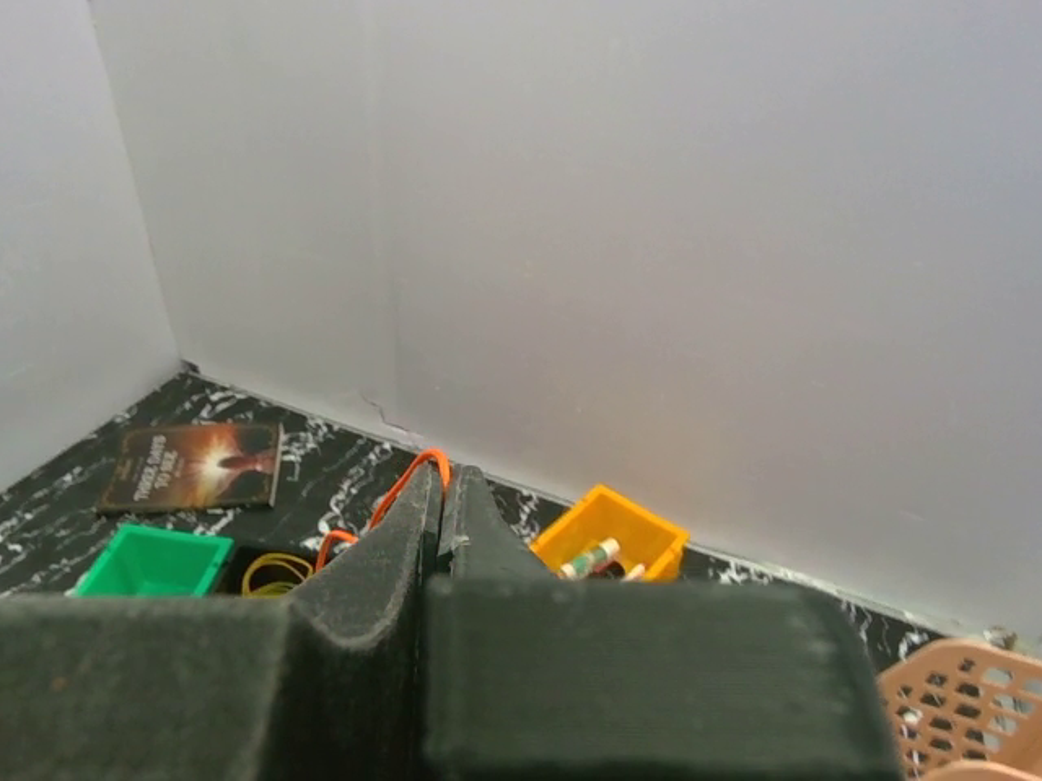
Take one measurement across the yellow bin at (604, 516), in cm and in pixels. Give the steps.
Real span: about 14.5 cm
Opposite edges: (551, 526), (687, 538)
Span in pixels = sqrt((687 - 551)^2 + (538 - 526)^2) = 137 px
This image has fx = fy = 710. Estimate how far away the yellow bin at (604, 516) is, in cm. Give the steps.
Depth = focal length * real span / span in pixels = 710 * 14.5 / 137 = 75.1 cm
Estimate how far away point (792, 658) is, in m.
0.032
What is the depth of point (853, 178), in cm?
60.9
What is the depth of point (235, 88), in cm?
82.7
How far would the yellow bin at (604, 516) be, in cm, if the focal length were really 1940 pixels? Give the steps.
Depth = focal length * real span / span in pixels = 1940 * 14.5 / 137 = 205.3 cm
